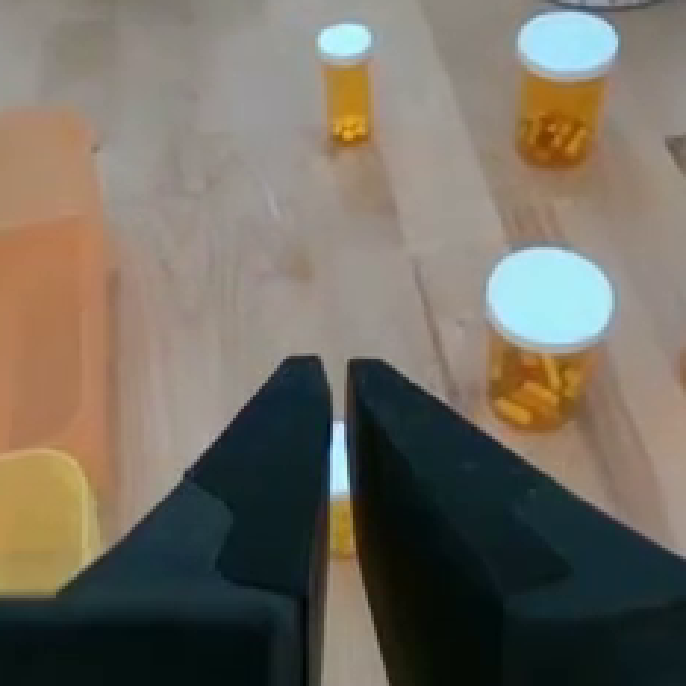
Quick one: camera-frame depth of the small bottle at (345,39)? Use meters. 0.47 meters
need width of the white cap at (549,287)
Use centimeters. 4 centimeters
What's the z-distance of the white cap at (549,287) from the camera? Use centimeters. 35 centimeters
